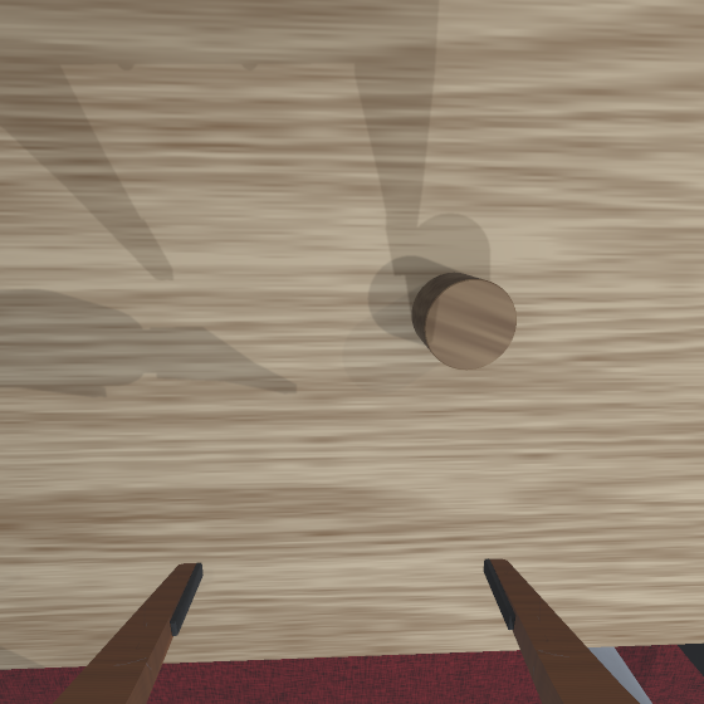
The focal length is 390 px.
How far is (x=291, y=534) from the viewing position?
0.751ft

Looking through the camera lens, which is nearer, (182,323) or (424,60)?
(424,60)

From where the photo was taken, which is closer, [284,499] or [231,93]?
[231,93]

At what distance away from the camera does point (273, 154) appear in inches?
6.69

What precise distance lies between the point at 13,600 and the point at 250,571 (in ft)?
0.477

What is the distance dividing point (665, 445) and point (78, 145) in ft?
1.101

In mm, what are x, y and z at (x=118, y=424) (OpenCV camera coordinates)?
(-123, 38, 204)

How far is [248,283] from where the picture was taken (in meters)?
0.186

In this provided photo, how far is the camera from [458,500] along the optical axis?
0.745 ft

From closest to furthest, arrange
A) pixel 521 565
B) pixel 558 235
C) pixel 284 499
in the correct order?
1. pixel 558 235
2. pixel 284 499
3. pixel 521 565

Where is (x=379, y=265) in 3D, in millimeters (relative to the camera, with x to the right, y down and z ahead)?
(13, -42, 186)

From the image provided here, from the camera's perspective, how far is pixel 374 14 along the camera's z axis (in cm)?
15.7

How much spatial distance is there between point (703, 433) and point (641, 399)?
0.153ft

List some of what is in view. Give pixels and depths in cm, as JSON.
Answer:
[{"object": "cylinder", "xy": [464, 319], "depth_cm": 16.4}]

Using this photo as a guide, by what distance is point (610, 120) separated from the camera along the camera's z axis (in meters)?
0.172

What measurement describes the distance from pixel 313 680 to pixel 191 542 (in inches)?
72.03

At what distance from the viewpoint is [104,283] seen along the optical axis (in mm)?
183

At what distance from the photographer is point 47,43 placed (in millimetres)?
155
